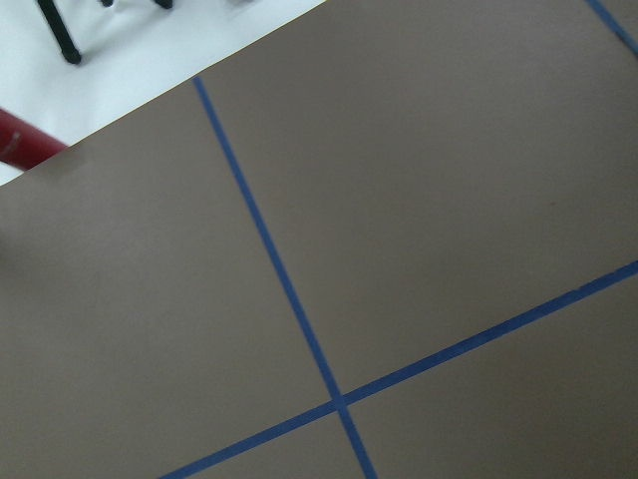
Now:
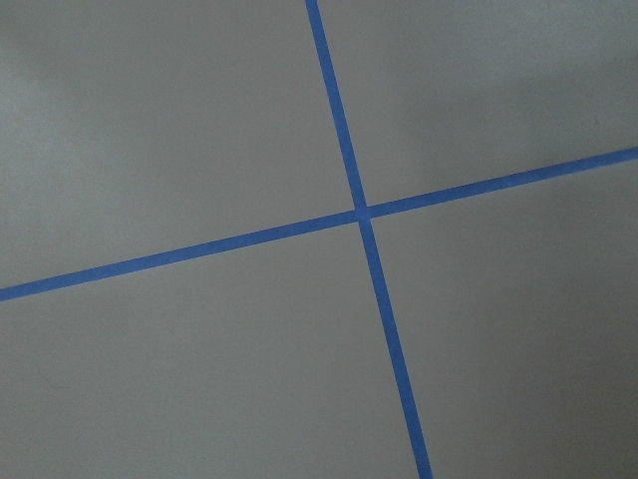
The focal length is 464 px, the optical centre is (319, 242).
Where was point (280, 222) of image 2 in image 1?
[272, 422]
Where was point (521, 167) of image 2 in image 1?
[470, 331]
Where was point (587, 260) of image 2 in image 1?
[552, 411]
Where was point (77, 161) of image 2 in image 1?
[108, 398]
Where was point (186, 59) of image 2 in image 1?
[176, 294]
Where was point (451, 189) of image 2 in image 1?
[410, 365]
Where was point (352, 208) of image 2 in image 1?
[329, 399]
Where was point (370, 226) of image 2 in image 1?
[348, 412]
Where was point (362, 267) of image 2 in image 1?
[348, 453]
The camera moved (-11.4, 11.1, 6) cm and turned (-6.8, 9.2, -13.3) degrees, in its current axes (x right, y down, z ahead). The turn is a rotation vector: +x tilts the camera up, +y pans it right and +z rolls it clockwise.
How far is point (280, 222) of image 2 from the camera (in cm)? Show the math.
In image 1: (272, 422)
Lens distortion: small
Without the rotation = (272, 422) rotated by (6.8, -9.2, 13.3) degrees = (164, 343)
Parallax in y = 343 - 222 = 121 px
Pixels from centre = 343 - 242 = 101 px
Depth = (focal length * move down - pixels from centre * move ahead) / parallax = (464 * 11.1 - 101 * 6) / 121 = (5150.4 - 606) / 121 = 4544.4 / 121 = 37.6 cm
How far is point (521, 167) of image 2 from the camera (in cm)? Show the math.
In image 1: (470, 331)
Lens distortion: small
Without the rotation = (470, 331) rotated by (6.8, -9.2, 13.3) degrees = (373, 295)
Parallax in x = 373 - 521 = -148 px
Pixels from centre = 373 - 319 = 54 px
Depth = (focal length * move right - pixels from centre * move ahead) / parallax = (464 * (-11.4) - 54 * 6) / (-148) = (-5289.6 - 324) / (-148) = -5613.6 / (-148) = 37.9 cm
